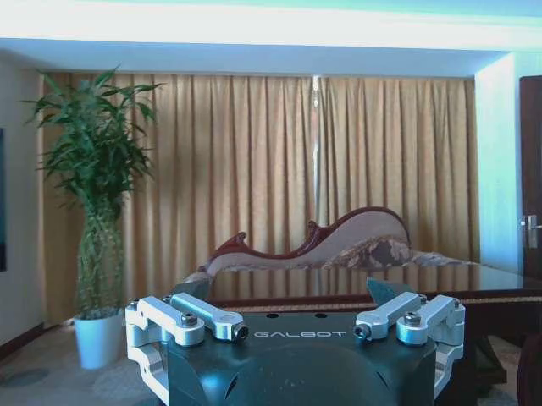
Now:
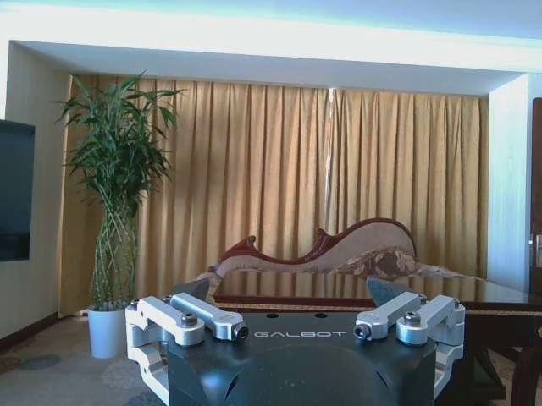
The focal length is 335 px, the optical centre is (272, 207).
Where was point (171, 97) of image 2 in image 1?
[150, 92]
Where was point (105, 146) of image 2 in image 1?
[81, 147]
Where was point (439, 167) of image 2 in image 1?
[428, 152]
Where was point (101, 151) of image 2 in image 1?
[77, 152]
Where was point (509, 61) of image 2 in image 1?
[494, 40]
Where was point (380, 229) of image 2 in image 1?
[372, 218]
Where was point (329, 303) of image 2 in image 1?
[325, 300]
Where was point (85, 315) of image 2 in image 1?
[73, 324]
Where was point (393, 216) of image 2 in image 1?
[384, 204]
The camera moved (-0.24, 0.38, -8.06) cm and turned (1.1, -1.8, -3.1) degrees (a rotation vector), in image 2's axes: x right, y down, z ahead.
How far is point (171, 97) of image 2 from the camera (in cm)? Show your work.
In image 1: (150, 92)
Lens distortion: small
Without the rotation = (150, 92) rotated by (-1.1, 1.8, 3.1) degrees = (169, 94)
Shift in y = 94 - 97 = -3 px, too small to triangulate
Depth by eye ≈ 323.1 cm
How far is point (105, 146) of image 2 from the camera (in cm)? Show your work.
In image 1: (81, 147)
Lens distortion: small
Without the rotation = (81, 147) rotated by (-1.1, 1.8, 3.1) degrees = (99, 145)
Shift in x = 99 - 105 = -6 px, too small to triangulate
Depth by eye ≈ 239.3 cm
